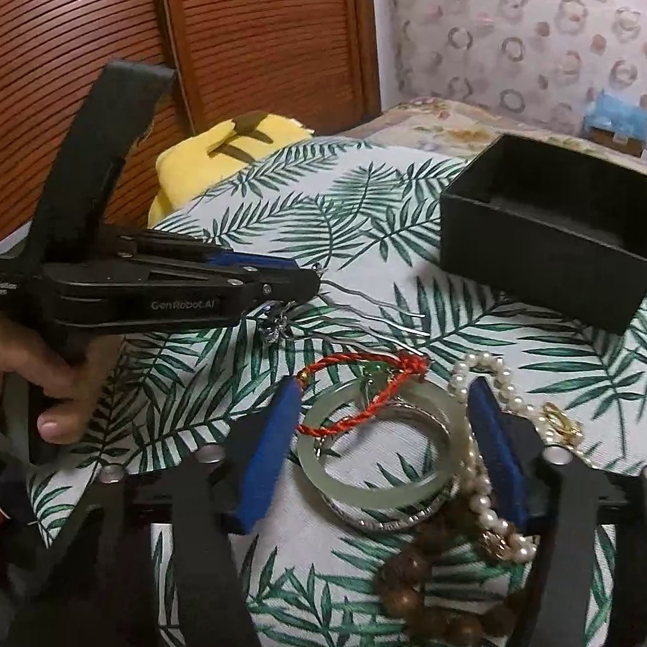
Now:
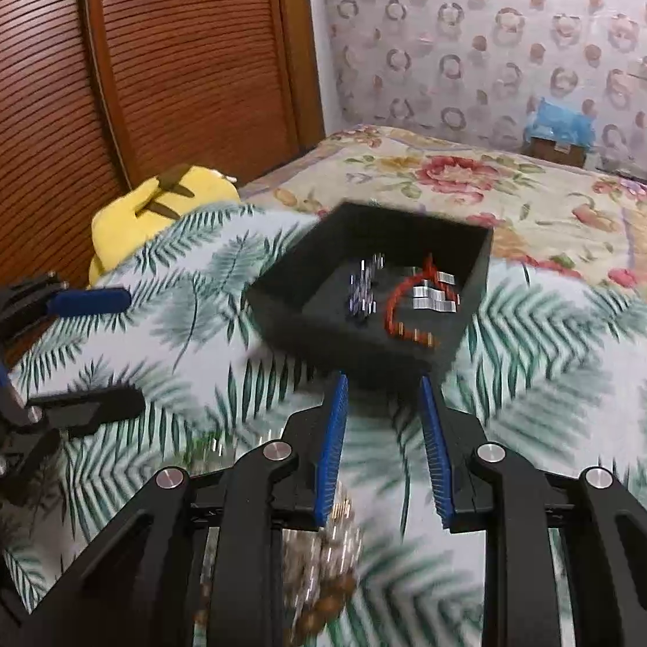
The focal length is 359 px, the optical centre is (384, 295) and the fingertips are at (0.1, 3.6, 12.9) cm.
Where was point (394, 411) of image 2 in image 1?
[590, 336]
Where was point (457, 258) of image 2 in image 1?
[615, 201]
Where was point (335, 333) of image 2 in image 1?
[557, 233]
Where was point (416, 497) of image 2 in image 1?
[628, 417]
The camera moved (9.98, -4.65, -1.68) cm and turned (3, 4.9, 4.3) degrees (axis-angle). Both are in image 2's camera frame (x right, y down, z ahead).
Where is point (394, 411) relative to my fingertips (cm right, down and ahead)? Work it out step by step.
In image 1: (590, 336)
Lens distortion: too large to triangulate
Depth ≈ 20.8 cm
Right of the camera ≈ 0.6 cm
Down from the camera ≈ 6.9 cm
From the fingertips = (right, down, depth) - fingertips = (0.6, 6.9, 20.8) - (0.1, 3.6, 12.9) = (0.5, 3.3, 7.9) cm
Between the fingers? no
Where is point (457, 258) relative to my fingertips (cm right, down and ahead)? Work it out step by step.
In image 1: (615, 201)
Lens distortion: too large to triangulate
Depth ≈ 26.7 cm
Right of the camera ≈ 5.6 cm
Down from the camera ≈ -2.9 cm
From the fingertips = (right, down, depth) - fingertips = (5.6, -2.9, 26.7) - (0.1, 3.6, 12.9) = (5.5, -6.5, 13.8) cm
Between the fingers? no
